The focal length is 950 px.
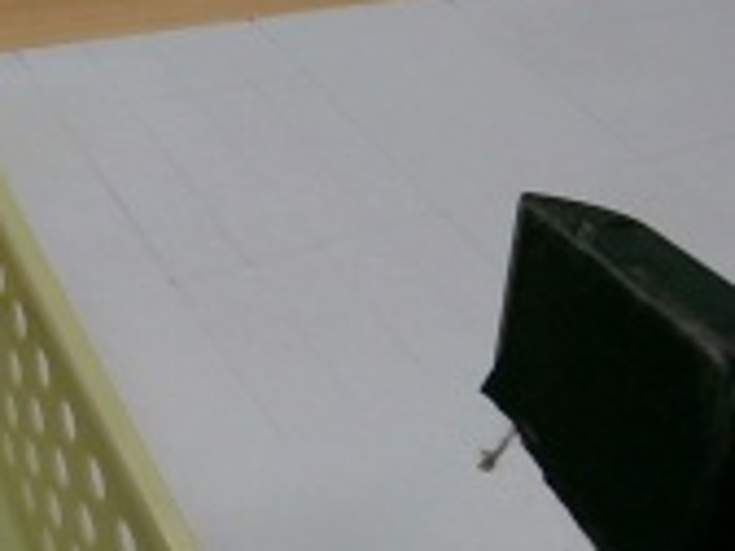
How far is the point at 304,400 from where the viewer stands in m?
0.302

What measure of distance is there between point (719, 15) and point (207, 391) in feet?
1.434

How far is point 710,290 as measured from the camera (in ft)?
0.310

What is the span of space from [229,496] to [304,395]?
4.8 cm

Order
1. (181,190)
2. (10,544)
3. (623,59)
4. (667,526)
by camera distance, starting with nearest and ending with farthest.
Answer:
(667,526) < (10,544) < (181,190) < (623,59)

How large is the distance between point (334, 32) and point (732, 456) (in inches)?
16.29

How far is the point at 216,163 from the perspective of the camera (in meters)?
0.379

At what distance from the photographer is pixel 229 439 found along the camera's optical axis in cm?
28.2

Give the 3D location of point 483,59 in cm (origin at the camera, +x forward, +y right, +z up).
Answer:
(49.0, 5.4, 10.6)

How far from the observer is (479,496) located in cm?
29.1

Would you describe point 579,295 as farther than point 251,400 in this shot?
No

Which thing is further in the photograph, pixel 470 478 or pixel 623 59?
pixel 623 59

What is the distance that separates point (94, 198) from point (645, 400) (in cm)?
28.6

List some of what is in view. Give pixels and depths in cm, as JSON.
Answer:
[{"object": "basket wall", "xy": [111, 483], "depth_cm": 17.2}]

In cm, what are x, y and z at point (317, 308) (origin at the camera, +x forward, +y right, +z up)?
(33.4, -1.8, -1.2)

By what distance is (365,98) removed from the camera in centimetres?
43.7

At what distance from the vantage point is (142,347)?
0.300 meters

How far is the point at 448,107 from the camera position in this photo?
0.448 metres
